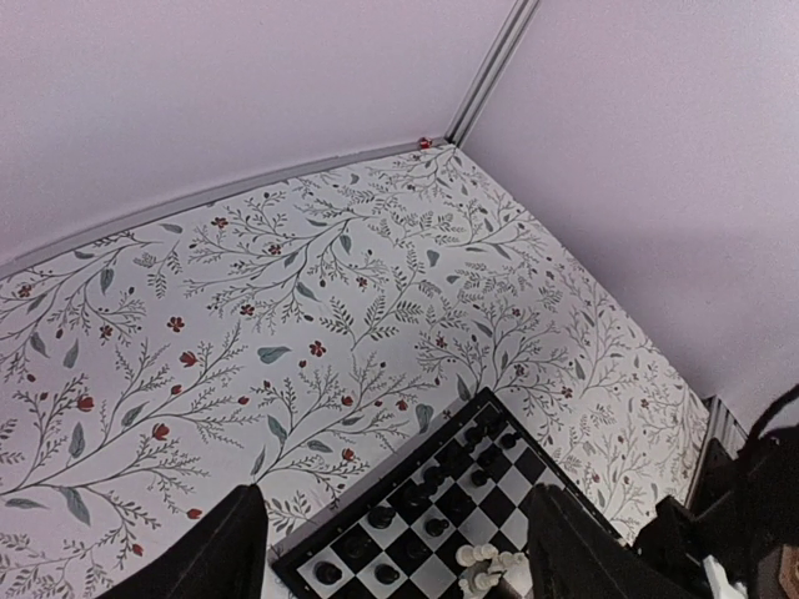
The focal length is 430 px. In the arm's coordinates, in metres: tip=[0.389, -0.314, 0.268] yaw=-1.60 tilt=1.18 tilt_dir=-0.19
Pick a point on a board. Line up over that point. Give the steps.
Board: pixel (487, 512)
Spot straight below the gripper: (277, 561)
Gap right in the image ≈ 0.183 m
Gap up in the image ≈ 0.053 m
Image right, in the arm's axes = (cos(yaw), sin(yaw)) = (cos(-1.60), sin(-1.60)) = (-0.029, -1.000)
Image up, in the arm's axes = (-sin(yaw), cos(yaw)) = (1.000, -0.029)
Move = gap right · image right + gap up · image up = 0.183 · (-0.029, -1.000) + 0.053 · (1.000, -0.029) = (0.048, -0.185) m
Goal = tip + move = (0.389, -0.314) + (0.048, -0.185) = (0.437, -0.499) m
Distance to move = √(0.048² + (-0.185)²) = 0.191 m
Already lined up (within 0.02 m)? 0.191 ≥ 0.02, so no
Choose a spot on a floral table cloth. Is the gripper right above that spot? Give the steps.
Floral table cloth: pixel (267, 336)
Spot straight below the gripper: (277, 561)
Gap right in the image ≈ -0.035 m
Gap up in the image ≈ 0.207 m
Image right, in the arm's axes = (cos(yaw), sin(yaw)) = (cos(-1.60), sin(-1.60)) = (-0.029, -1.000)
Image up, in the arm's axes = (-sin(yaw), cos(yaw)) = (1.000, -0.029)
Move = gap right · image right + gap up · image up = -0.035 · (-0.029, -1.000) + 0.207 · (1.000, -0.029) = (0.208, 0.029) m
Goal = tip + move = (0.389, -0.314) + (0.208, 0.029) = (0.597, -0.285) m
Distance to move = √(0.208² + 0.029²) = 0.210 m
Lined up (within 0.02 m)? 0.210 ≥ 0.02, so no
